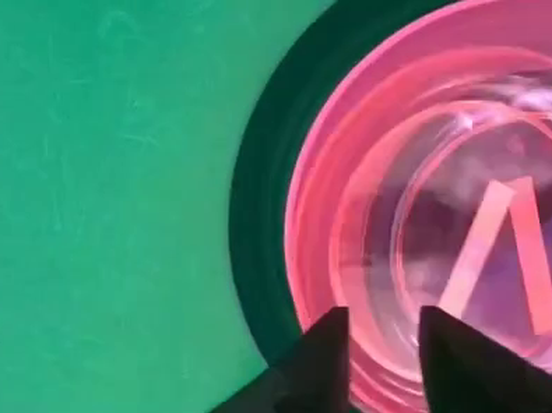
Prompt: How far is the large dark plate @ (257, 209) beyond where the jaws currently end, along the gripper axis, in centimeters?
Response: 11.4 cm.

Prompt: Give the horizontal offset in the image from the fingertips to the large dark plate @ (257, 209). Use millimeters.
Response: Left: 51 mm.

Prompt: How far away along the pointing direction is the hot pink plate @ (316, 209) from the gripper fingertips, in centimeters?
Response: 10.7 cm.

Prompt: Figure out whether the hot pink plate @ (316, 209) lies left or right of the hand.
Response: Left.

